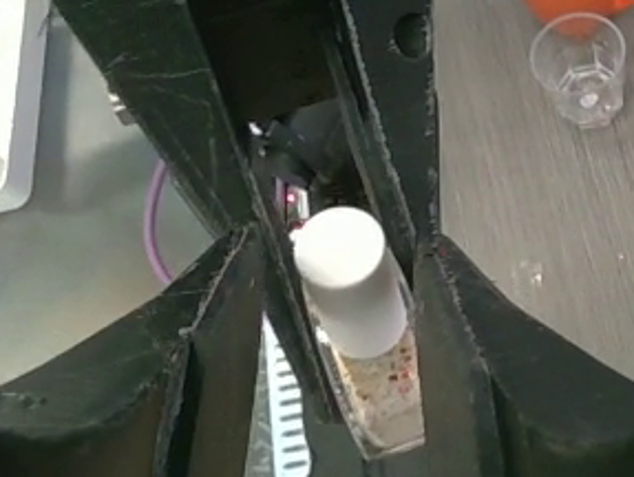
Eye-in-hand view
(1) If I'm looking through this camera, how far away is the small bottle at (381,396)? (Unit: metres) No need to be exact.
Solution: 0.17 m
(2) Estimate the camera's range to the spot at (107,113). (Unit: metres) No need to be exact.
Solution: 0.82 m
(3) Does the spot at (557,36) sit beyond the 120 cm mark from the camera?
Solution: no
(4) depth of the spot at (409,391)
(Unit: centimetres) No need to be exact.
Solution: 18 cm
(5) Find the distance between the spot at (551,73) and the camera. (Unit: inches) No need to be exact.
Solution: 24 in
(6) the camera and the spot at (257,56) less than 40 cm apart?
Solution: yes
